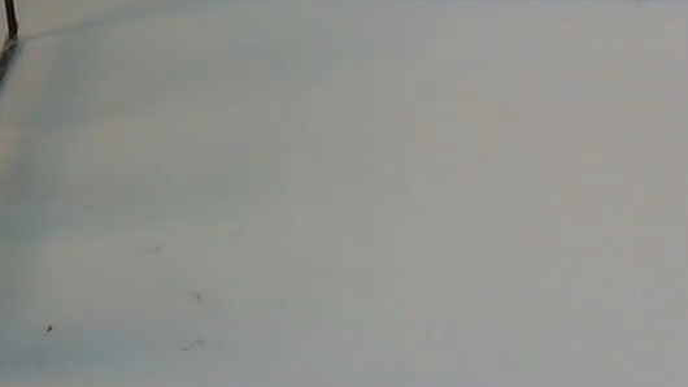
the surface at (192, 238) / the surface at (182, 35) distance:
16.1 centimeters
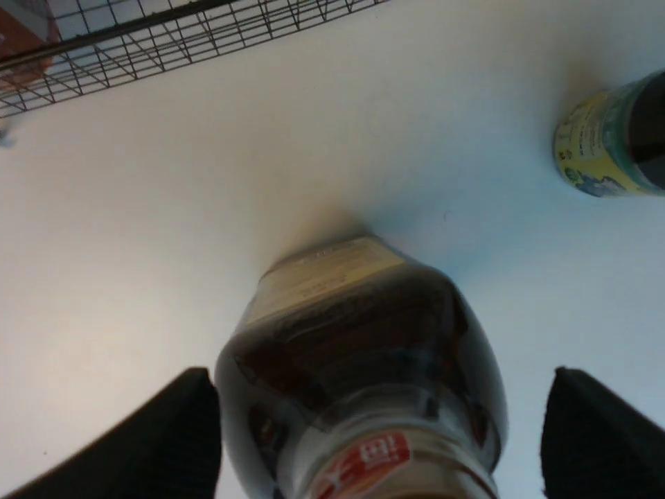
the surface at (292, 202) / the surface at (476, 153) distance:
10.6 centimeters
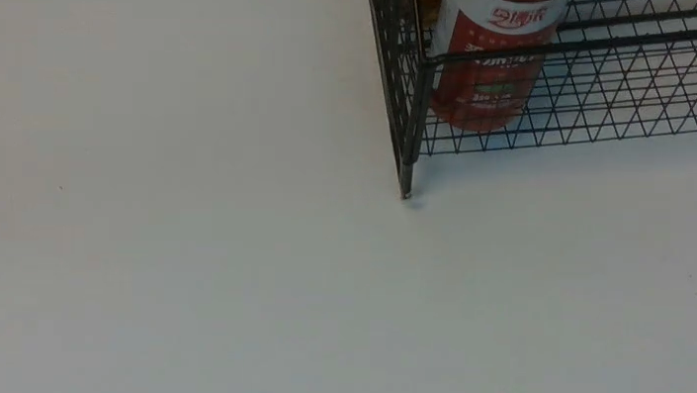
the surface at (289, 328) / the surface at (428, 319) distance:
6.8 centimeters
